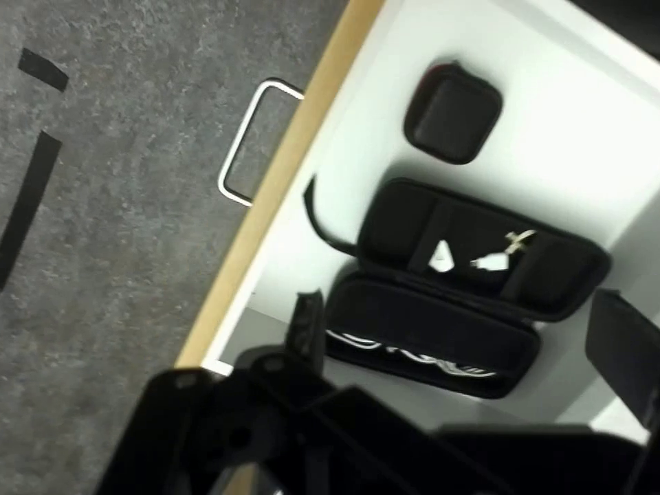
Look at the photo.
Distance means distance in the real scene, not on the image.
<question>What is the distance between the spot at pixel (361, 249) and the spot at pixel (340, 283), measured point to point? Tell me briefly.</question>
<answer>About 41mm, straight-line.</answer>
<question>Tell me the distance from the viewpoint to the spot at pixel (340, 283). Tell me briefly.</question>
<answer>Close to 496mm.</answer>
<question>Say which is nearer to the lens: the spot at pixel (256, 29) or the spot at pixel (98, 277). Tell me briefly.</question>
<answer>Should be the spot at pixel (256, 29).</answer>
